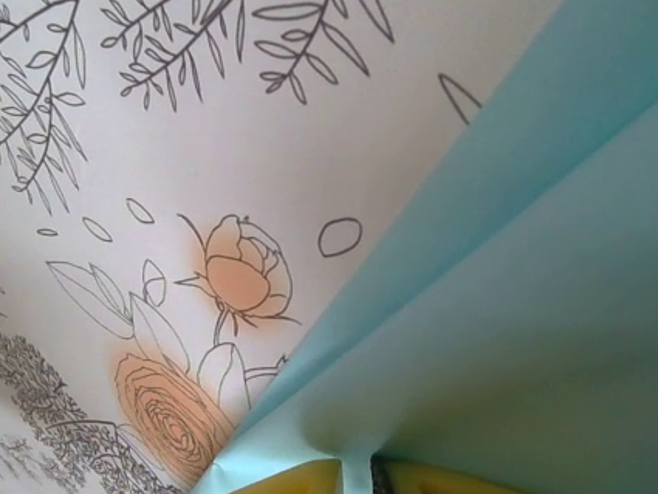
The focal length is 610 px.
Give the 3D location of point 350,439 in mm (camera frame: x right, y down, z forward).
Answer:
(3, 28, 86)

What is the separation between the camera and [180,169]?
0.087 m

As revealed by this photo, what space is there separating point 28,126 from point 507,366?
0.293ft

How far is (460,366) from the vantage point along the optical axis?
0.068 metres

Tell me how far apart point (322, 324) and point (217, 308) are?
22mm

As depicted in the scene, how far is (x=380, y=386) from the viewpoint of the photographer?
0.255 ft

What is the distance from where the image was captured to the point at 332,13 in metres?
0.061

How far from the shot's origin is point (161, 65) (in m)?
0.080

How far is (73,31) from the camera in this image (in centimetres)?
8.7

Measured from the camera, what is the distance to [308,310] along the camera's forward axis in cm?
8.5

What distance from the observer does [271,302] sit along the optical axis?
0.293ft

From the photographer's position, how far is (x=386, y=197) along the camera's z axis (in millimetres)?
68

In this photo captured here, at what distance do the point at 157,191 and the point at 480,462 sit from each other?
6.0 cm

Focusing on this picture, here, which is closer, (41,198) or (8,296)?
(41,198)

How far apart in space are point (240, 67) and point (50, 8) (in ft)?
0.118

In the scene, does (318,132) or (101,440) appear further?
(101,440)

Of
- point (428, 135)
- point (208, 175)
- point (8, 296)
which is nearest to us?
point (428, 135)

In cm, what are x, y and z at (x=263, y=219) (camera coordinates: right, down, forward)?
(-0.9, -0.4, 8.2)

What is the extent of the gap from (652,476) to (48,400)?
15.9cm

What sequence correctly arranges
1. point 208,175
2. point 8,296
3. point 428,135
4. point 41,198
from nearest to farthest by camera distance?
point 428,135
point 208,175
point 41,198
point 8,296

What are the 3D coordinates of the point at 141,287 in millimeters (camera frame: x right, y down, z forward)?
(-33, 7, 110)

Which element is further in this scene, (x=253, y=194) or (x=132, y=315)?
(x=132, y=315)

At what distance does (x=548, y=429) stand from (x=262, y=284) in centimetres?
4.4
